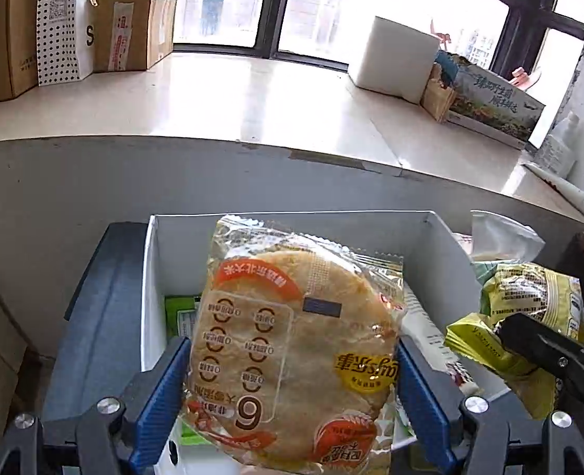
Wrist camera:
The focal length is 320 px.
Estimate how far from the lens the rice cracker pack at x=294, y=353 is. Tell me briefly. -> Roughly 3.8 inches from the viewpoint.
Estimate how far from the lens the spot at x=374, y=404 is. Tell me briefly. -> Roughly 3.7 inches from the viewpoint.
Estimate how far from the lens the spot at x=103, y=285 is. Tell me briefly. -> Roughly 12.5 inches from the viewpoint.
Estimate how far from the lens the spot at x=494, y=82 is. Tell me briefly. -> Roughly 22.0 inches from the viewpoint.
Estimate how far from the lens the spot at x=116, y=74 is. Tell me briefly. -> Roughly 20.0 inches from the viewpoint.
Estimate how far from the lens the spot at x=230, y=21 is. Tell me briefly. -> Roughly 27.7 inches from the viewpoint.
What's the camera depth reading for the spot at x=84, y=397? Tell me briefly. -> It's about 8.7 inches away.
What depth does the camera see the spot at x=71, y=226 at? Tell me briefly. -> The spot at x=71, y=226 sits about 15.5 inches away.
